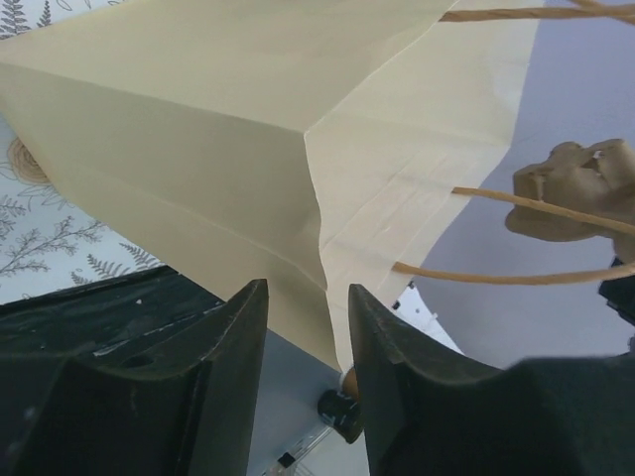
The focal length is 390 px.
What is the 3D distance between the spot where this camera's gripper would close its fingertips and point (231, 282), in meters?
0.047

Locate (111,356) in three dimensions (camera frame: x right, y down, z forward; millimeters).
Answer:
(-202, 117, 393)

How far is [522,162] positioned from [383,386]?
0.742m

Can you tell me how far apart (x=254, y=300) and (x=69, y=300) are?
11.76 inches

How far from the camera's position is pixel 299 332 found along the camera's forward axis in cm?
16.5

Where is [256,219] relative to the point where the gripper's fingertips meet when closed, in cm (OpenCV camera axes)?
(-1.6, -2.5, -2.0)

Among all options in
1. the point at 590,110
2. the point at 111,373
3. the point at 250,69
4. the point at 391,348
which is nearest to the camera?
the point at 111,373

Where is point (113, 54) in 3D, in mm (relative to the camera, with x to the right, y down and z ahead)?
(-86, -83, 170)

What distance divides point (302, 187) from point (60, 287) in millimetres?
315

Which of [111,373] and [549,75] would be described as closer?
[111,373]

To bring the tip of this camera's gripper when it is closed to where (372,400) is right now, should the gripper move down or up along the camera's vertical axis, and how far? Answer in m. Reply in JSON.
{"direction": "down", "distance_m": 0.019}

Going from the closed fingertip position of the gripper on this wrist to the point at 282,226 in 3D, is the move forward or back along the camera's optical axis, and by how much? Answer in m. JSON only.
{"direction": "back", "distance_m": 0.027}

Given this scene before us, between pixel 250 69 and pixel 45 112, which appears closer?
pixel 250 69

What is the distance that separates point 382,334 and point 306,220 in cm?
3.9

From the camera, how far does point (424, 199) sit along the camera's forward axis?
0.239m

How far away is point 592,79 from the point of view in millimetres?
617

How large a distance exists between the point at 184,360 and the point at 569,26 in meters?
0.797

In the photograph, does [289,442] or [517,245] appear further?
[289,442]

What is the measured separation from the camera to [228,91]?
0.378 feet

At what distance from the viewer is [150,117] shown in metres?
0.132

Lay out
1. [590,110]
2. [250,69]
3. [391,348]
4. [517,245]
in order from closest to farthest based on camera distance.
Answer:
[391,348], [250,69], [590,110], [517,245]

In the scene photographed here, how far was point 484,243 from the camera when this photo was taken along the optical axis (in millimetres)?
767

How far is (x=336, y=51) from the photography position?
12.1 centimetres

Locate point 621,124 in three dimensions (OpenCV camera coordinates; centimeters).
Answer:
(49.2, -18.5, 60.6)

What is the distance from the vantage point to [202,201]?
0.147 meters

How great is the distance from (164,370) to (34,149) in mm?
270

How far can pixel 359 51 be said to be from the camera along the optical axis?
0.117 m
